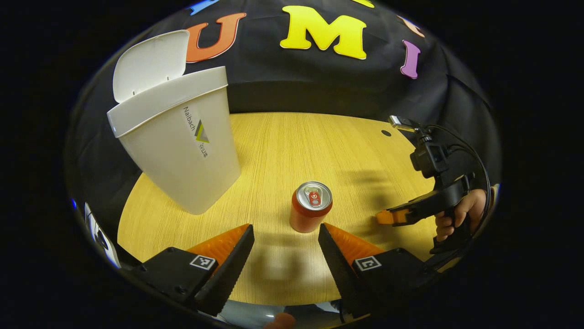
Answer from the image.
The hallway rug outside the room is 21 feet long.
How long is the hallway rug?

The hallway rug is 21 feet long.

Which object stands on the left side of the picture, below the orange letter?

It is a white bin with its lid open.

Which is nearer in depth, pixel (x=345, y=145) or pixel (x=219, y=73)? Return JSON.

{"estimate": "pixel (x=219, y=73)"}

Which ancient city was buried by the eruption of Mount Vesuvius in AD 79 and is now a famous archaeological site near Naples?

Pompeii was buried by that eruption.

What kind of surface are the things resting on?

A light wooden table

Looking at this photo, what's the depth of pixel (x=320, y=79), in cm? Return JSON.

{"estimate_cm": 45.4}

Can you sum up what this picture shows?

A fisheye view shows a red drink can and a white bin with its lid open on a wooden table, with a gripper's jaws in front, another handheld gripper on the right, and colourful letters on a black cloth behind.

